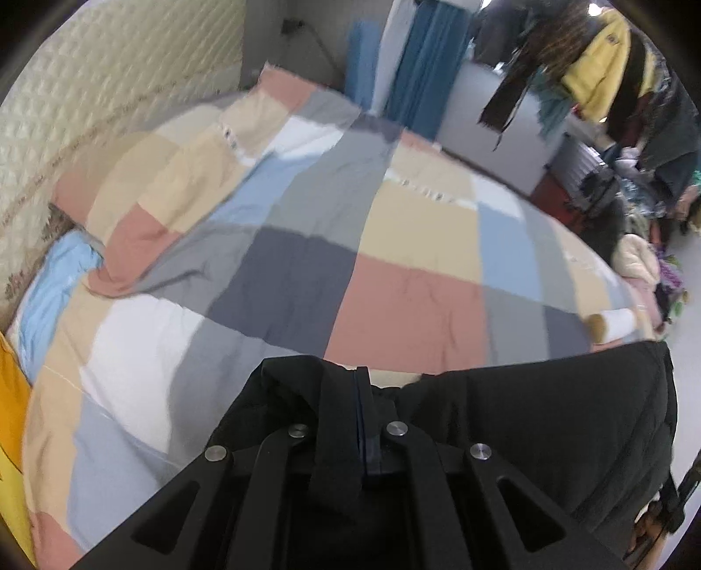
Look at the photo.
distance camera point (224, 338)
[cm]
30.7 cm.
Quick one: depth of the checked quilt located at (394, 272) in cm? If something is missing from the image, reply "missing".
The checked quilt located at (394, 272) sits about 42.6 cm away.
